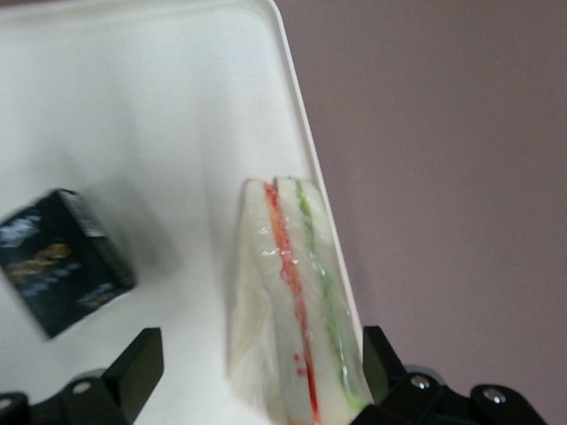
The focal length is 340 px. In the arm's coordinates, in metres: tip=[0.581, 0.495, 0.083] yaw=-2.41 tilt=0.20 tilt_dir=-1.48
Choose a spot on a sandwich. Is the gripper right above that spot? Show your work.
Sandwich: pixel (298, 292)
Spot straight below the gripper: (260, 293)
Gap right in the picture ≈ 0.027 m
Gap up in the picture ≈ -0.001 m
Picture right, in the arm's axes = (cos(yaw), sin(yaw)) = (cos(-2.41), sin(-2.41)) = (-0.744, -0.668)
Picture up, in the arm's axes = (-sin(yaw), cos(yaw)) = (0.668, -0.744)
Move = gap right * picture right + gap up * picture up = 0.027 * (-0.744, -0.668) + (-0.001) * (0.668, -0.744) = (-0.021, -0.017) m
Target = tip + move = (0.581, 0.495) + (-0.021, -0.017) = (0.560, 0.478) m
Length of the move = sqrt((-0.021)^2 + (-0.017)^2) = 0.027 m
Lined up (within 0.02 m)? 0.027 >= 0.02, so no
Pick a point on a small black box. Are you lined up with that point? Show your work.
Small black box: pixel (65, 262)
Spot straight below the gripper: (260, 293)
Gap right in the picture ≈ -0.115 m
Gap up in the picture ≈ 0.027 m
Picture right, in the arm's axes = (cos(yaw), sin(yaw)) = (cos(-2.41), sin(-2.41)) = (-0.744, -0.668)
Picture up, in the arm's axes = (-sin(yaw), cos(yaw)) = (0.668, -0.744)
Move = gap right * picture right + gap up * picture up = -0.115 * (-0.744, -0.668) + 0.027 * (0.668, -0.744) = (0.104, 0.057) m
Target = tip + move = (0.581, 0.495) + (0.104, 0.057) = (0.685, 0.552) m
Length of the move = sqrt(0.104^2 + 0.057^2) = 0.119 m
Lined up (within 0.02 m)? 0.119 >= 0.02, so no
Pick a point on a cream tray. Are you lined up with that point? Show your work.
Cream tray: pixel (159, 106)
Spot straight below the gripper: (260, 293)
Gap right in the picture ≈ -0.069 m
Gap up in the picture ≈ 0.133 m
Picture right, in the arm's axes = (cos(yaw), sin(yaw)) = (cos(-2.41), sin(-2.41)) = (-0.744, -0.668)
Picture up, in the arm's axes = (-sin(yaw), cos(yaw)) = (0.668, -0.744)
Move = gap right * picture right + gap up * picture up = -0.069 * (-0.744, -0.668) + 0.133 * (0.668, -0.744) = (0.140, -0.053) m
Target = tip + move = (0.581, 0.495) + (0.140, -0.053) = (0.721, 0.442) m
Length of the move = sqrt(0.140^2 + (-0.053)^2) = 0.150 m
Lined up (within 0.02 m)? 0.150 >= 0.02, so no
